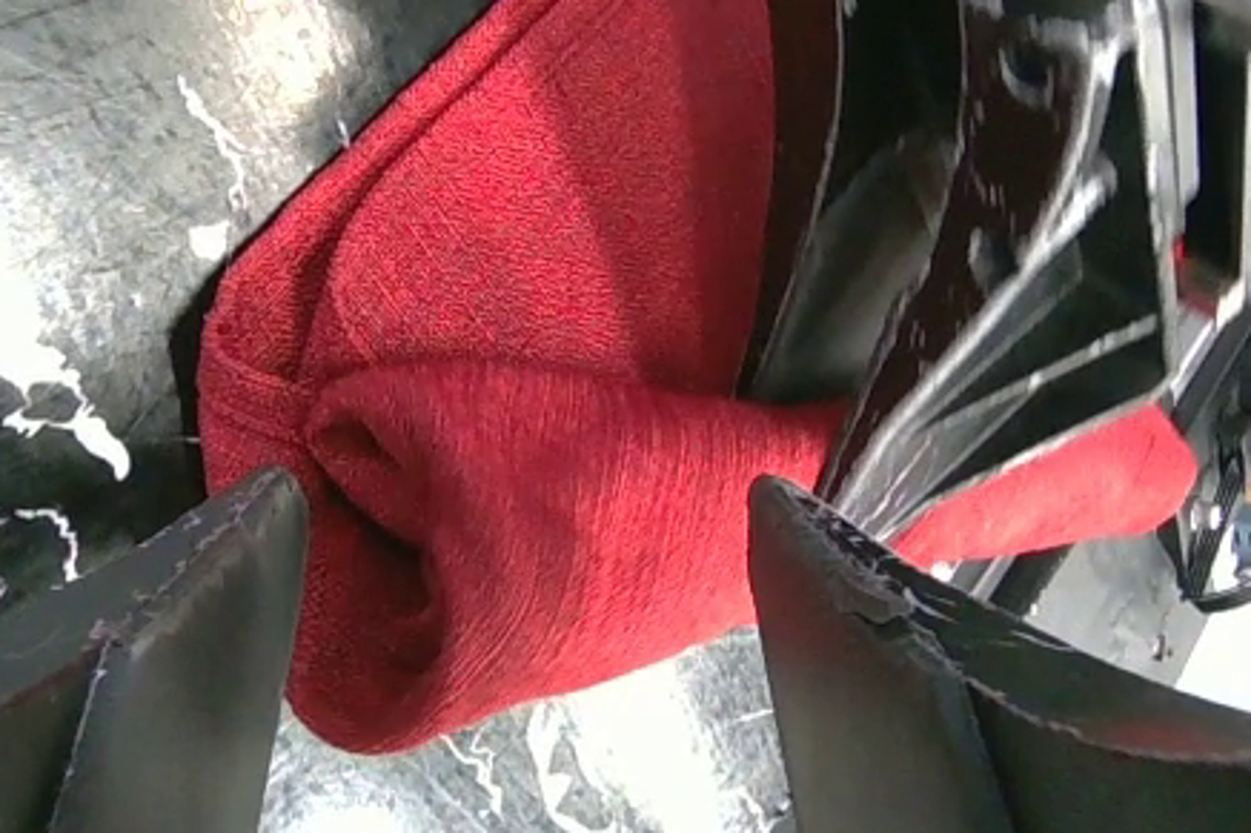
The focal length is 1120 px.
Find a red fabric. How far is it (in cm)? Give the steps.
Location: (482, 336)
Opposite edges: (419, 78), (807, 479)
Apparent span = √((807 - 419)² + (479 - 78)²) = 558 px
True span ≈ 9.8 cm
Depth = focal length · true span / apparent span = 1120 · 9.8 / 558 = 19.7 cm
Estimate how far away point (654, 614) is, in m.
0.177
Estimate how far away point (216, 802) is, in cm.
10.4
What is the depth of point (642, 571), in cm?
17.4
